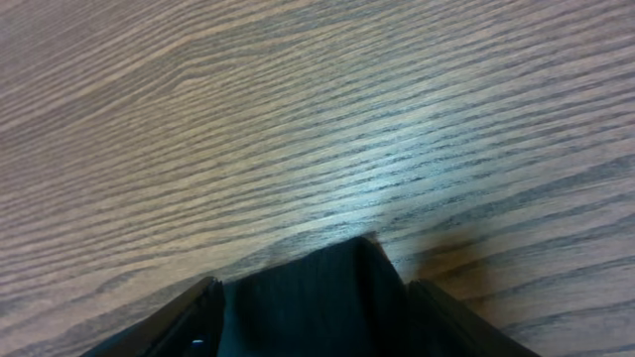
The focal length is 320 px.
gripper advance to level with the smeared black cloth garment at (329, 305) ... 1.2 centimeters
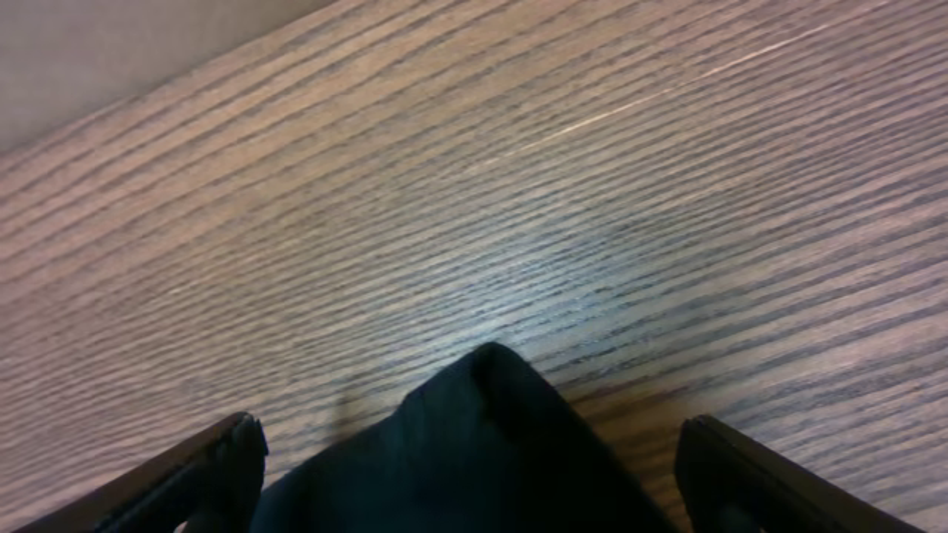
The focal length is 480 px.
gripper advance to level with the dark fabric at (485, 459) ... 1.5 centimeters
